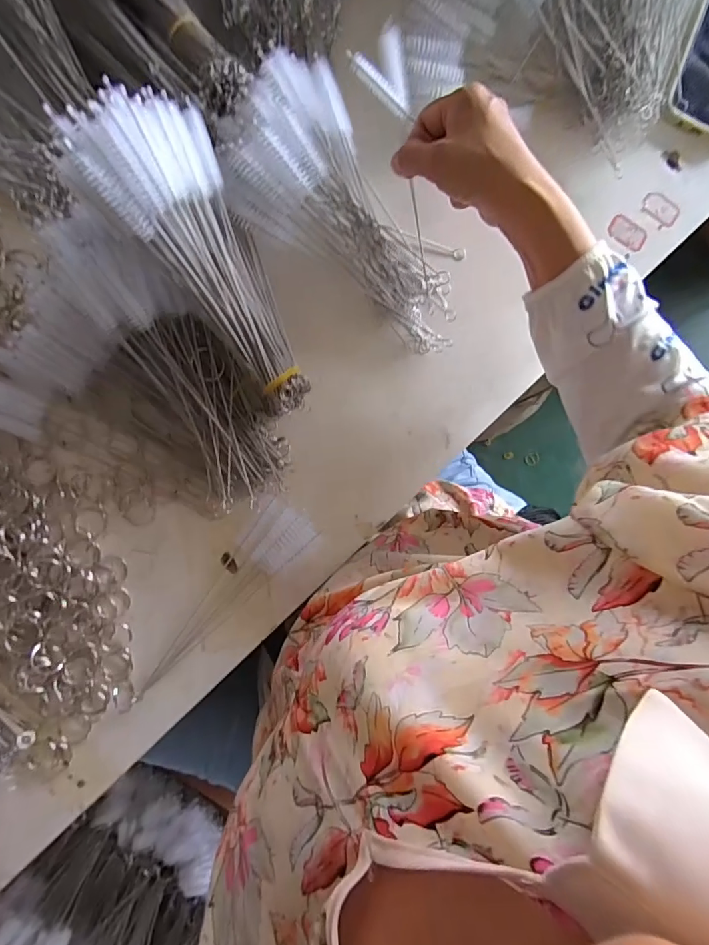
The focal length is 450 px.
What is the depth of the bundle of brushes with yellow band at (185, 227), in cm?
30.5
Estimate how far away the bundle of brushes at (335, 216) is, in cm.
36.0
